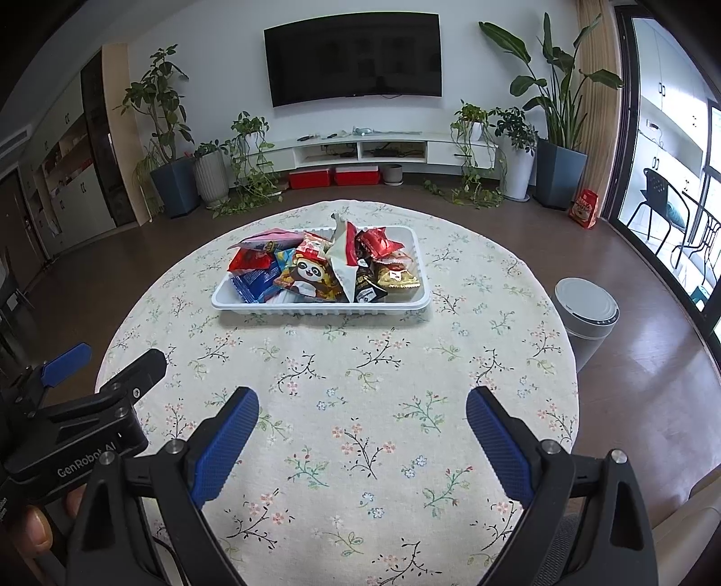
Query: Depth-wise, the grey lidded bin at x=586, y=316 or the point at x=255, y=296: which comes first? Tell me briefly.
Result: The point at x=255, y=296 is closer to the camera.
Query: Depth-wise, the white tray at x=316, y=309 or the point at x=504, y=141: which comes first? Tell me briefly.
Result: The white tray at x=316, y=309 is closer to the camera.
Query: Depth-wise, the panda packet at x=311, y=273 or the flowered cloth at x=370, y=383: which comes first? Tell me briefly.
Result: The flowered cloth is closer to the camera.
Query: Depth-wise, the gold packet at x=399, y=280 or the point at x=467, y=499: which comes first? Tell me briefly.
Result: The point at x=467, y=499 is closer to the camera.
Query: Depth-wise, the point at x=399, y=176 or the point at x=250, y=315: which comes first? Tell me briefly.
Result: The point at x=250, y=315 is closer to the camera.
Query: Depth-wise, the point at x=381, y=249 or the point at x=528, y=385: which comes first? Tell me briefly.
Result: The point at x=528, y=385 is closer to the camera.
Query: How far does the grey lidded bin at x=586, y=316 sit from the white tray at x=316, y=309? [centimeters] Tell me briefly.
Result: ~65.5 centimeters
